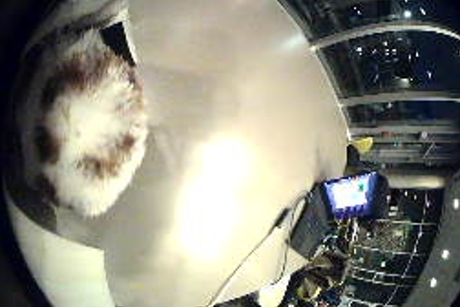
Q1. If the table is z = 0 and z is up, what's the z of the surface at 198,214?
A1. Relative to the table, the height of the surface at 198,214 is 0.0 centimetres.

